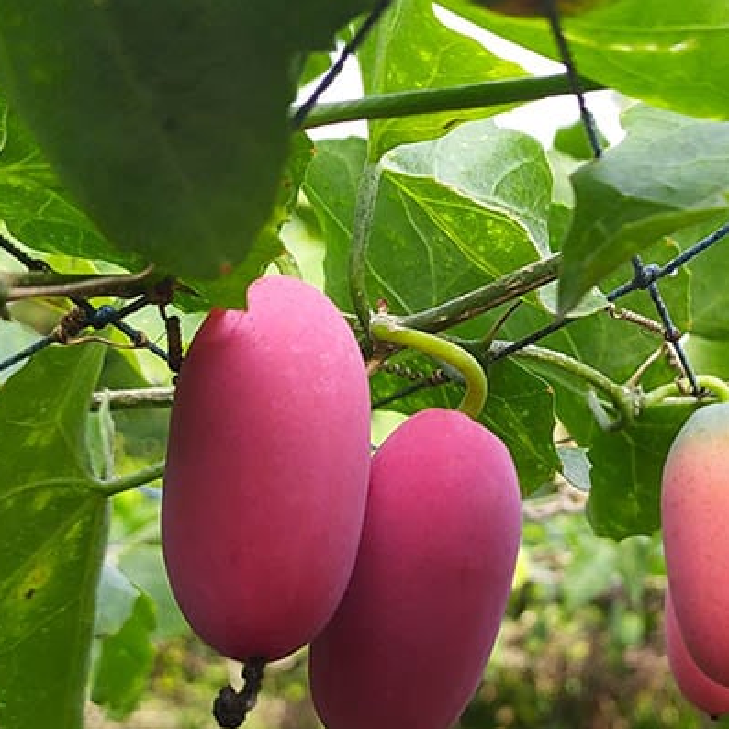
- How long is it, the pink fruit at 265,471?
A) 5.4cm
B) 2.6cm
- A) 5.4cm
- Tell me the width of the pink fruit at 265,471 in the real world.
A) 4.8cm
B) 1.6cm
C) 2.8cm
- C) 2.8cm
